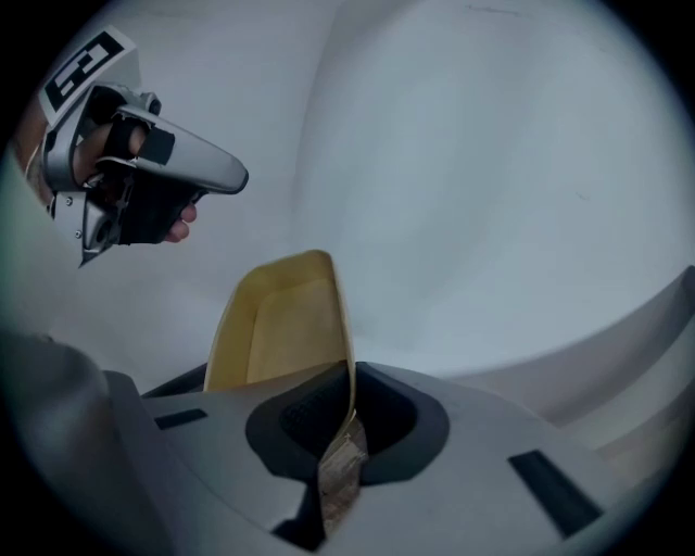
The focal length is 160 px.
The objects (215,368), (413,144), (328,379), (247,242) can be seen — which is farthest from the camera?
(247,242)

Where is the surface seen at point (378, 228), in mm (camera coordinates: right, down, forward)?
(45, -78, 249)

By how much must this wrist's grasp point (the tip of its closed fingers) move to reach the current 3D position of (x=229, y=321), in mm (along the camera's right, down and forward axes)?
(-105, -12, 25)

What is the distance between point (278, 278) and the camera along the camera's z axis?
0.166 meters

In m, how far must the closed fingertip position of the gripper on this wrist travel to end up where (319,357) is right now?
0.034

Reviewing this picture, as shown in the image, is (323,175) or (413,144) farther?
(323,175)

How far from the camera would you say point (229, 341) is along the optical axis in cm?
12.8

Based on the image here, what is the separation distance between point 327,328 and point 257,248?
278mm

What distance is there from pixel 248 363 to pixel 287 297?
0.078 metres

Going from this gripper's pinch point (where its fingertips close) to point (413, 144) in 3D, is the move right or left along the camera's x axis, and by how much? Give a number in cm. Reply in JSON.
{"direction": "right", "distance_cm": 9.2}

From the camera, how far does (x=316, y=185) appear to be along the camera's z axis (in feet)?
0.891

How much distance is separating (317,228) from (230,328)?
0.235 m

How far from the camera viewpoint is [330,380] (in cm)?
7.7

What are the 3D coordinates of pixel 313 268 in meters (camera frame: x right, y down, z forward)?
(-0.037, -0.010, 0.166)

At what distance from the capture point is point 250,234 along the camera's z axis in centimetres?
29.9

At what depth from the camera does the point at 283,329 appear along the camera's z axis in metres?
0.147

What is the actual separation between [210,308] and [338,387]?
383 mm

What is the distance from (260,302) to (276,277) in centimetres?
3.2

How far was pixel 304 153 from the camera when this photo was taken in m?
0.259

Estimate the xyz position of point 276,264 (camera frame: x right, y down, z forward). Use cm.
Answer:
(-7.5, -1.4, 16.0)

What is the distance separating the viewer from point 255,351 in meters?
0.141

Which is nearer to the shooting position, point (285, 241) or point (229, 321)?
point (229, 321)

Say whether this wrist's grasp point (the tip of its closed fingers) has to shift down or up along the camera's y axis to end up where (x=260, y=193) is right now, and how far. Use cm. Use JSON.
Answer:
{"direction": "up", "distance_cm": 21.3}

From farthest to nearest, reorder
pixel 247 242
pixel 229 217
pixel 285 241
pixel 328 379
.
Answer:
pixel 285 241 → pixel 247 242 → pixel 229 217 → pixel 328 379

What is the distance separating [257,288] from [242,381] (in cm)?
9.5

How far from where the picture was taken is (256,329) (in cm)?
14.9
